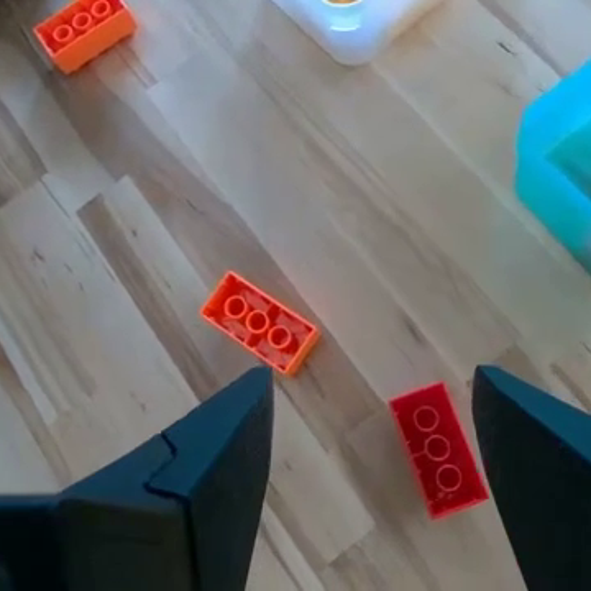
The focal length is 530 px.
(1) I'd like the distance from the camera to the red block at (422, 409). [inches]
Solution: approx. 11.4 inches
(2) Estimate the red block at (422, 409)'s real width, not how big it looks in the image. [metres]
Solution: approx. 0.031 metres
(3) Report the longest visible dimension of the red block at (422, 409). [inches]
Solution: approx. 2.5 inches
